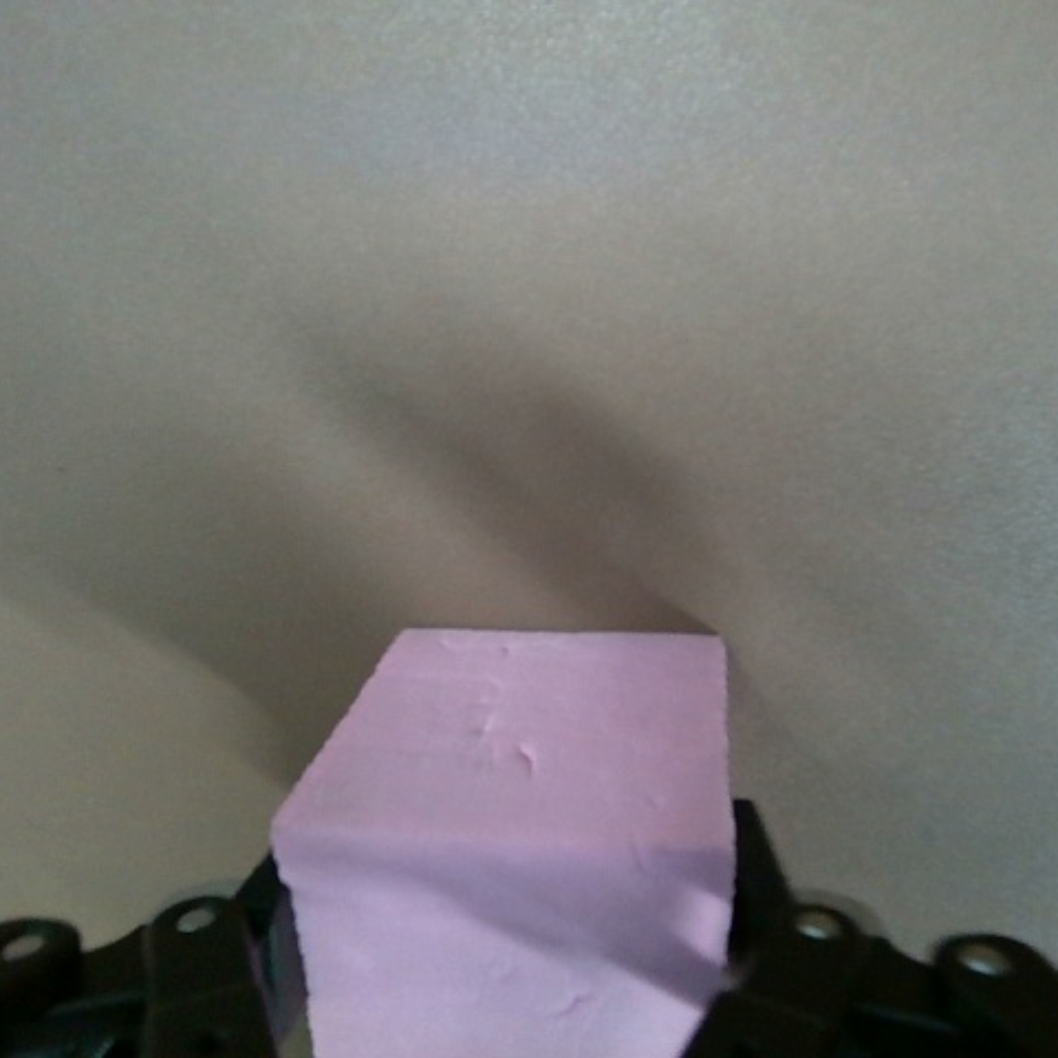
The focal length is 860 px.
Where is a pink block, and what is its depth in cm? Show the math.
Location: (503, 838)
Endpoints: (274, 844), (732, 844)
Span in the image = 732 − 274 = 458 px
Real span ≈ 6.3 cm
Distance = focal length × real span / span in the image = 860 × 6.3 / 458 = 11.8 cm
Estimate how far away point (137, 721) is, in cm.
18.7
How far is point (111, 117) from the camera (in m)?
0.14
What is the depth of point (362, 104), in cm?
13.6
